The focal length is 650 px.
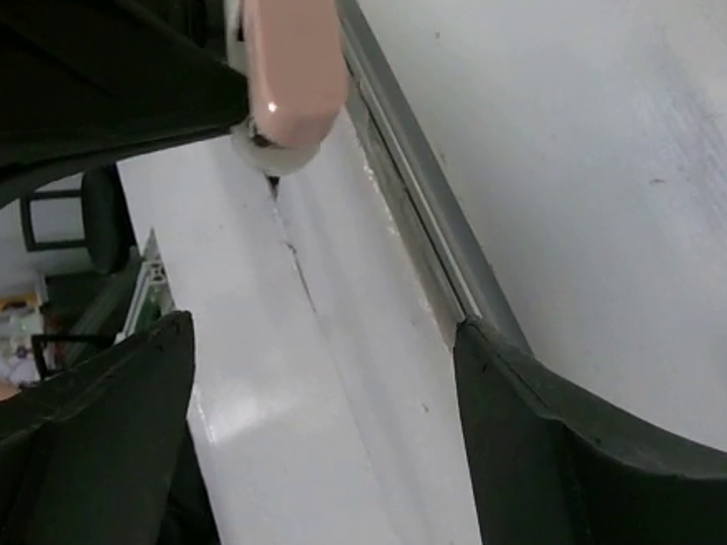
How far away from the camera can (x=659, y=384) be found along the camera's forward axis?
0.927 feet

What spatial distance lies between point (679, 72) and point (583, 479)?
233 millimetres

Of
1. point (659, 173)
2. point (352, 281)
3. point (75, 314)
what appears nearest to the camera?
point (659, 173)

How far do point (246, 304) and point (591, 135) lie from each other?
0.445 m

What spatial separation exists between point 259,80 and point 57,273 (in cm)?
301.8

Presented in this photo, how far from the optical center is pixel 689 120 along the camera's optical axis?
0.254 meters

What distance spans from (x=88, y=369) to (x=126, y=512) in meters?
0.024

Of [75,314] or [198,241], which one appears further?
[75,314]

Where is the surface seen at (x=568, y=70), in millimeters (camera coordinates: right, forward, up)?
(94, 297, 93)

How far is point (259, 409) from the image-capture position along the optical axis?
2.206 feet

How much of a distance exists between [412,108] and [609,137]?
14.4 centimetres

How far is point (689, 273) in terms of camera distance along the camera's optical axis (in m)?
0.264

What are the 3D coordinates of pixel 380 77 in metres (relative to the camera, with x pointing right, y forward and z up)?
(0.011, 0.422, 0.128)

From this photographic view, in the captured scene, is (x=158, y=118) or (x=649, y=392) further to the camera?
(x=649, y=392)

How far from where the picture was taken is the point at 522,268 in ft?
1.117

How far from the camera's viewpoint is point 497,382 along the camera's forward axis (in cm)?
10.8

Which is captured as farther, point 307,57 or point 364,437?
point 364,437

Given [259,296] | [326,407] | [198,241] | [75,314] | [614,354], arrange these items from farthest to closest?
[75,314] > [198,241] > [259,296] > [326,407] > [614,354]

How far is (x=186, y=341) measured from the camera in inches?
5.72

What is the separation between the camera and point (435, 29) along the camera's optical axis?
37.0 cm

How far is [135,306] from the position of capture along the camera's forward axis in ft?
3.139

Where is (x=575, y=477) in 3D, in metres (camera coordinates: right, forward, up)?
(0.023, 0.072, -0.022)

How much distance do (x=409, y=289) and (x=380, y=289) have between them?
33 millimetres
